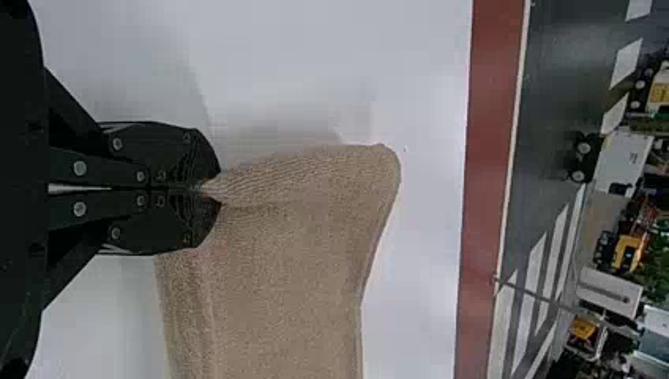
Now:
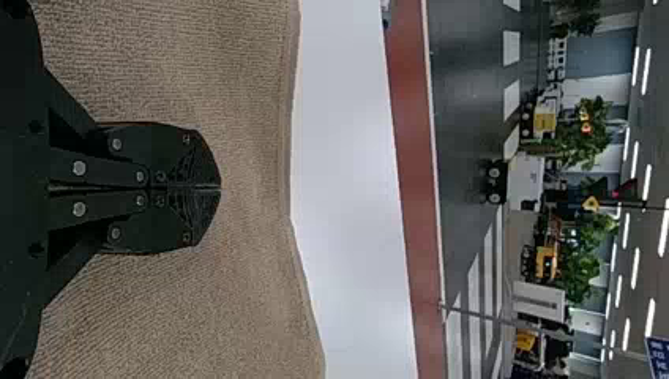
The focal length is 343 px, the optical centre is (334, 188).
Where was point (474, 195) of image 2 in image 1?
[553, 169]
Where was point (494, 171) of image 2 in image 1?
[584, 146]
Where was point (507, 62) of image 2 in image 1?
[631, 15]
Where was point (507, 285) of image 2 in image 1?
[574, 269]
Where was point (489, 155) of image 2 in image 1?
[582, 128]
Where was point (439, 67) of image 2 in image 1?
[539, 20]
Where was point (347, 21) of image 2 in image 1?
out of view
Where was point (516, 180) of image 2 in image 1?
[610, 159]
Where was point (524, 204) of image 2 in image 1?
[614, 187]
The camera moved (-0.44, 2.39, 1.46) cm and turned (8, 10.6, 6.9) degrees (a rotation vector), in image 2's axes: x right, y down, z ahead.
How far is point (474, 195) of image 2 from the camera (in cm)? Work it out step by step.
Same point in image 1: (553, 169)
Lens distortion: small
Corrected for the turn = (553, 169) rotated by (-8, -10.6, -6.9) degrees = (471, 196)
Disparity in x = 471 − 474 = -3 px, too small to triangulate
Depth by eye ≈ 445.5 cm
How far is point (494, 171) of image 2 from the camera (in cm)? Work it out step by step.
Same point in image 1: (584, 146)
Lens distortion: small
Corrected for the turn = (584, 146) rotated by (-8, -10.6, -6.9) degrees = (492, 173)
Disparity in x = 492 − 494 = -2 px, too small to triangulate
Depth by eye ≈ 493.2 cm
